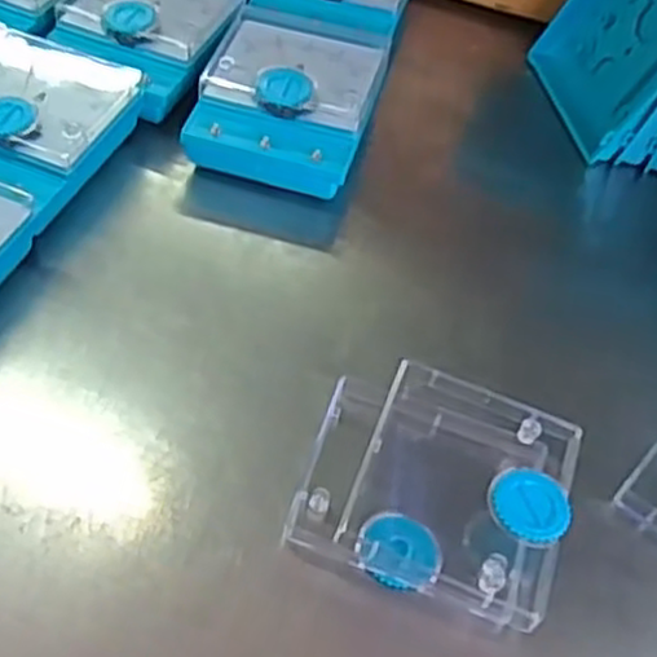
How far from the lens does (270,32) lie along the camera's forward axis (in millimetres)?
556

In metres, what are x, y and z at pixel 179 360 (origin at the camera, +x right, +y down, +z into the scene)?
(-0.076, 0.016, 0.441)

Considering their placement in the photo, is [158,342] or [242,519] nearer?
[242,519]

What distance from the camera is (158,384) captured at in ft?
1.411

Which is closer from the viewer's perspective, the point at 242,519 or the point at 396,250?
the point at 242,519

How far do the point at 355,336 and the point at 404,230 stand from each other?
3.51 inches

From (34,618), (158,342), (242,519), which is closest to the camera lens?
(34,618)

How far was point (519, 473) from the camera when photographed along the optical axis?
1.307 feet

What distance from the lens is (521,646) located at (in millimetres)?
381

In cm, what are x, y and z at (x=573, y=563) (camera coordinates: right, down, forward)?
(10.4, 10.1, 40.7)

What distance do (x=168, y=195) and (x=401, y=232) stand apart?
0.455 ft

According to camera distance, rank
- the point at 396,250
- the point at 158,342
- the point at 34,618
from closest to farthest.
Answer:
the point at 34,618, the point at 158,342, the point at 396,250

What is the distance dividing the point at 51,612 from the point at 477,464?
20.2 centimetres

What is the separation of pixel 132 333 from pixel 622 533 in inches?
9.71

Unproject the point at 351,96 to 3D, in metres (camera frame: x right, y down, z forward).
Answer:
(0.012, -0.133, 0.510)

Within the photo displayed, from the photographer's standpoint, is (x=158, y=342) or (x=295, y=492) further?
(x=158, y=342)

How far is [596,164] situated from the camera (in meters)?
0.569

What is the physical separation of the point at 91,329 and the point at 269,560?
150mm

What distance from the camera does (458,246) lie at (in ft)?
1.734

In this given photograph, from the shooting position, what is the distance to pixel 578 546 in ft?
1.355

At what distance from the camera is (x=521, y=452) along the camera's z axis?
16.72 inches

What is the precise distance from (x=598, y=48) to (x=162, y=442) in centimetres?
38.9

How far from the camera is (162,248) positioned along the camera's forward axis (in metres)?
0.489
